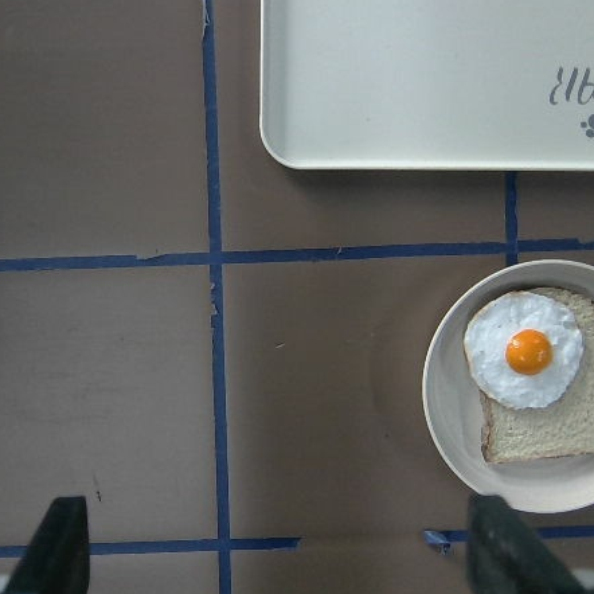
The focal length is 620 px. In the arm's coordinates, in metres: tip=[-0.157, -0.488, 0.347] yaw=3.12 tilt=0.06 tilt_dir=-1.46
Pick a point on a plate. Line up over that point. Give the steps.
Plate: at (562, 484)
Going straight down, the gripper lands at: (243, 340)
Gap right in the image ≈ 0.258 m
Gap up in the image ≈ -0.118 m
Image right, in the arm's axes = (cos(yaw), sin(yaw)) = (cos(3.12), sin(3.12)) = (-1.000, 0.022)
Image up, in the arm's axes = (-sin(yaw), cos(yaw)) = (-0.022, -1.000)
Move = gap right * image right + gap up * image up = 0.258 * (-1.000, 0.022) + (-0.118) * (-0.022, -1.000) = (-0.255, 0.124) m
Target = tip + move = (-0.157, -0.488) + (-0.255, 0.124) = (-0.412, -0.364) m
Length of the move = sqrt((-0.255)^2 + 0.124^2) = 0.284 m
Lined up already (within 0.02 m)? 0.284 >= 0.02, so no
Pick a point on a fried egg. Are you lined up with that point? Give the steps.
Fried egg: at (523, 343)
Going straight down, the gripper lands at: (243, 340)
Gap right in the image ≈ 0.214 m
Gap up in the image ≈ 0.000 m
Image right, in the arm's axes = (cos(yaw), sin(yaw)) = (cos(3.12), sin(3.12)) = (-1.000, 0.022)
Image up, in the arm's axes = (-sin(yaw), cos(yaw)) = (-0.022, -1.000)
Move = gap right * image right + gap up * image up = 0.214 * (-1.000, 0.022) + 0.000 * (-0.022, -1.000) = (-0.214, 0.005) m
Target = tip + move = (-0.157, -0.488) + (-0.214, 0.005) = (-0.371, -0.483) m
Length of the move = sqrt((-0.214)^2 + 0.005^2) = 0.214 m
Lined up (within 0.02 m)? 0.214 >= 0.02, so no
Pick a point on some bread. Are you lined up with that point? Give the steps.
Bread: at (579, 423)
Going straight down, the gripper lands at: (243, 340)
Gap right in the image ≈ 0.268 m
Gap up in the image ≈ -0.067 m
Image right, in the arm's axes = (cos(yaw), sin(yaw)) = (cos(3.12), sin(3.12)) = (-1.000, 0.022)
Image up, in the arm's axes = (-sin(yaw), cos(yaw)) = (-0.022, -1.000)
Move = gap right * image right + gap up * image up = 0.268 * (-1.000, 0.022) + (-0.067) * (-0.022, -1.000) = (-0.267, 0.073) m
Target = tip + move = (-0.157, -0.488) + (-0.267, 0.073) = (-0.424, -0.415) m
Length of the move = sqrt((-0.267)^2 + 0.073^2) = 0.277 m
Lined up (within 0.02 m)? 0.277 >= 0.02, so no
